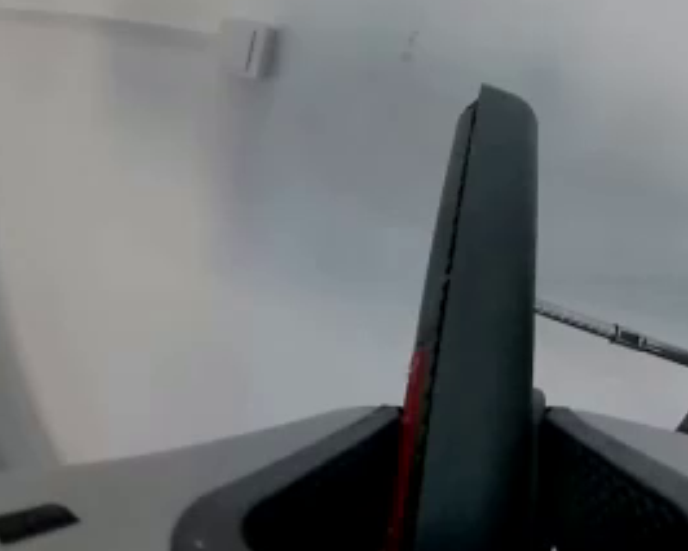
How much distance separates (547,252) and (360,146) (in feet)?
1.309

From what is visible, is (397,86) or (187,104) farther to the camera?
(187,104)

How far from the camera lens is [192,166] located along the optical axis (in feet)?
2.439

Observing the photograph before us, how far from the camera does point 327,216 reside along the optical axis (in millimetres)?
728

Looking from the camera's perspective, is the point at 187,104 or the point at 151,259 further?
the point at 151,259

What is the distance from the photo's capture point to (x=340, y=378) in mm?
920

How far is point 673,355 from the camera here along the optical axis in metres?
0.557

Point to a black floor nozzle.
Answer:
(477, 319)

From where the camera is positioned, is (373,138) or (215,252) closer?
(373,138)

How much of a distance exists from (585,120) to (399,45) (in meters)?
0.342

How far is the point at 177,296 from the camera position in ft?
2.960

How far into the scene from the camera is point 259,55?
0.582 meters

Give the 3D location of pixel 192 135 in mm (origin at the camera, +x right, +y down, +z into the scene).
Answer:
(-288, -246, 714)

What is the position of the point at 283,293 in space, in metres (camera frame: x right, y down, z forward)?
(-0.124, 0.037, 0.833)

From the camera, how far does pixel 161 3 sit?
0.612 meters

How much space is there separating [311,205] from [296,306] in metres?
0.226

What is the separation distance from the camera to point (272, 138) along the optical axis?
0.682 m

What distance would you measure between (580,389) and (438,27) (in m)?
0.855
